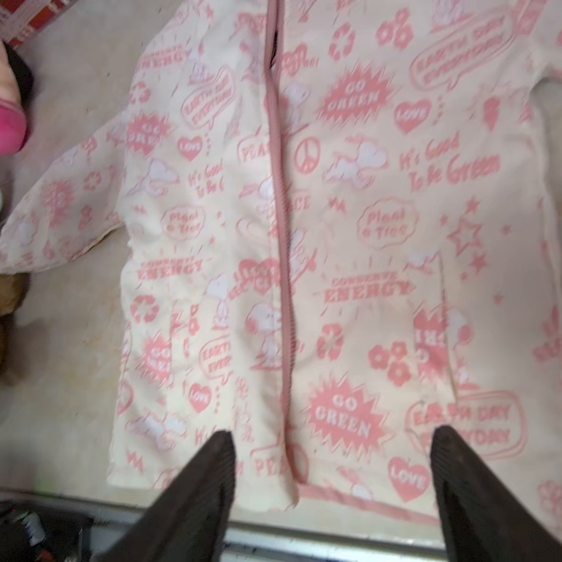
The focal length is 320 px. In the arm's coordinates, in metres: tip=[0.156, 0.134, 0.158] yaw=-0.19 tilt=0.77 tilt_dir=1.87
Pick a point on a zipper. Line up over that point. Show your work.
Zipper: pixel (271, 98)
Going straight down, the gripper lands at: (413, 394)
Error right in the image ≈ -0.122 m
Error up in the image ≈ 0.252 m
Image right, in the arm's axes = (cos(yaw), sin(yaw)) = (cos(-0.19), sin(-0.19)) = (0.982, -0.189)
Image up, in the arm's axes = (-sin(yaw), cos(yaw)) = (0.189, 0.982)
Move = error right × image right + error up × image up = -0.122 × (0.982, -0.189) + 0.252 × (0.189, 0.982) = (-0.072, 0.271) m
Goal = tip + move = (0.156, 0.134) + (-0.072, 0.271) = (0.084, 0.405) m
Length of the move = √((-0.072)² + 0.271²) = 0.280 m
Lined up to begin with (within 0.02 m)? 0.280 ≥ 0.02, so no
